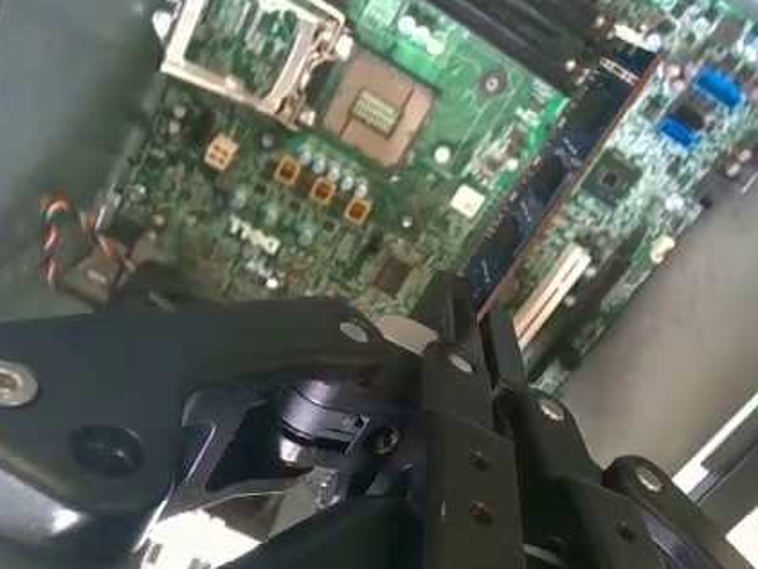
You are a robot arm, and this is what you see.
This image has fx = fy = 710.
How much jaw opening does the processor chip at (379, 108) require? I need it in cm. 4.0 cm
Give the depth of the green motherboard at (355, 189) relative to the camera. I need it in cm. 33.7 cm
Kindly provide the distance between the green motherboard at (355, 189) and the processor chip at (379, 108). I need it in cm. 3.9 cm
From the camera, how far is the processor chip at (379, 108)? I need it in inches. 12.6 in
